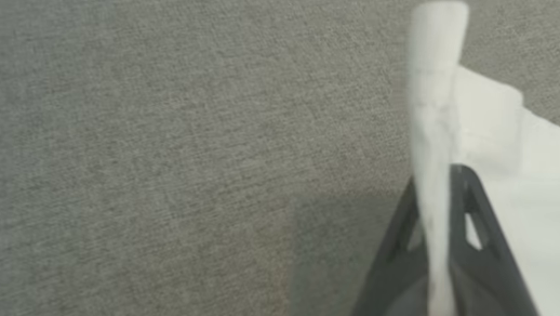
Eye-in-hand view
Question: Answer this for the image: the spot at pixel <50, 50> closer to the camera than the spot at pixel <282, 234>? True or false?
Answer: false

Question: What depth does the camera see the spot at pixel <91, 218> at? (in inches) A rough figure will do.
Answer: approx. 7 in

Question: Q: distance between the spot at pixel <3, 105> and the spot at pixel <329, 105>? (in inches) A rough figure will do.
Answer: approx. 4 in

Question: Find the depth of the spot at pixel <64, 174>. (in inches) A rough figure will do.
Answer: approx. 7 in

